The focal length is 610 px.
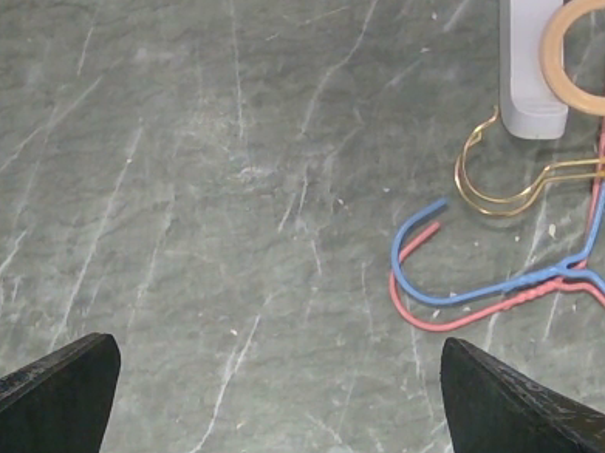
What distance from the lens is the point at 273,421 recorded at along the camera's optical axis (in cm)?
34.0

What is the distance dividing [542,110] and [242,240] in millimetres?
178

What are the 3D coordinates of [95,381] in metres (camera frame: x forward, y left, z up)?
(0.133, 0.046, -0.035)

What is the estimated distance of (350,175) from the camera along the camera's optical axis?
0.35 metres

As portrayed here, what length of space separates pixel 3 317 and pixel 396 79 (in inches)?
10.69

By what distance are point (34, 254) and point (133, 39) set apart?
14.1 cm

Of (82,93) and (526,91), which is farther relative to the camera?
(82,93)

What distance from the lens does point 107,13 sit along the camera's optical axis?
0.37 meters

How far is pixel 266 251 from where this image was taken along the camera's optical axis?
0.35 metres

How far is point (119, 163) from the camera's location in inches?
14.29

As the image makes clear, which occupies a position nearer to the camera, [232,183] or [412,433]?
[412,433]

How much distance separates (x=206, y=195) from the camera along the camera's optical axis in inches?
14.07

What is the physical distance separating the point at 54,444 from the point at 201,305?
0.787 ft

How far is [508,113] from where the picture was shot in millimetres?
332

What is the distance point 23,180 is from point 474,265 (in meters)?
0.27

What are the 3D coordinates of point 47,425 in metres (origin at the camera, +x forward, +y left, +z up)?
(0.108, 0.047, -0.037)

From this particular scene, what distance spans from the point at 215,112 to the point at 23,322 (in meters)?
0.17

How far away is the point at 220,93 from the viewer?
36.4 cm

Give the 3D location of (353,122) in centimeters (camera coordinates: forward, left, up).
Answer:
(35.7, -2.9, 5.9)

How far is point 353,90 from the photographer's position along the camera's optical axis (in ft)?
1.18

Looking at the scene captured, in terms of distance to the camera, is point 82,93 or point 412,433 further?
point 82,93
